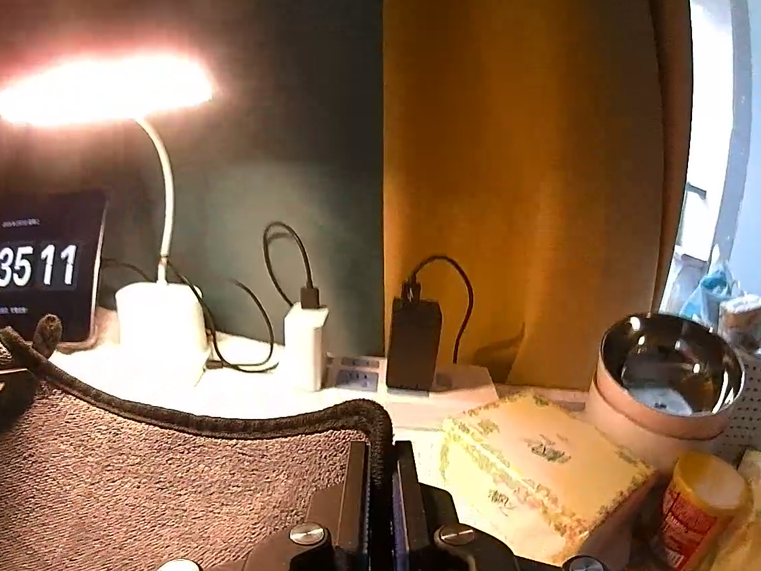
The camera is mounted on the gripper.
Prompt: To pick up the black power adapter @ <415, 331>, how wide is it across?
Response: 3.8cm

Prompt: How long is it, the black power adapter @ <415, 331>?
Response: 7.9cm

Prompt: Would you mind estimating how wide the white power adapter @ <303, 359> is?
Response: 3.1cm

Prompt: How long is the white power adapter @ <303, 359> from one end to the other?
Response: 6.5cm

